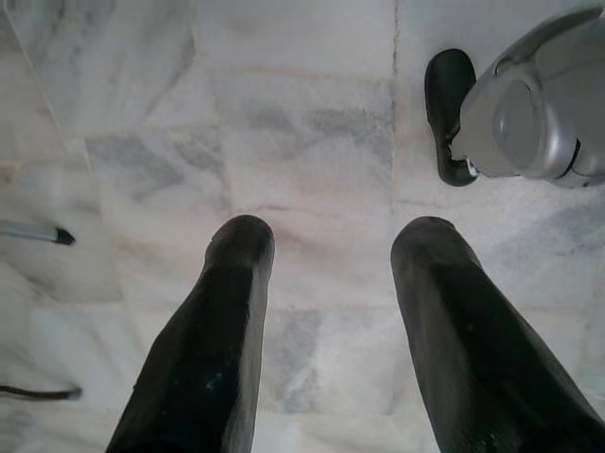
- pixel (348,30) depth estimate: 52 cm
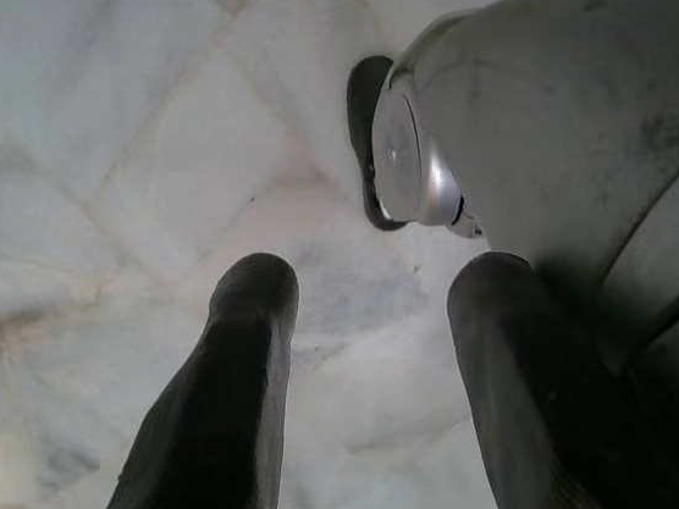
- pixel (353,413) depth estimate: 66 cm
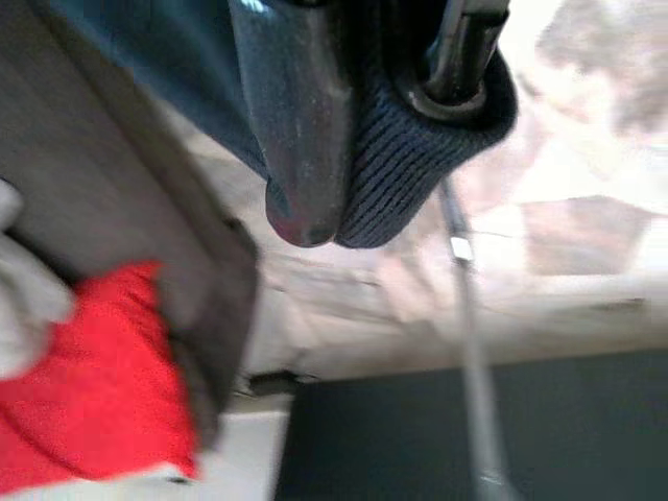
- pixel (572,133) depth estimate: 81 cm
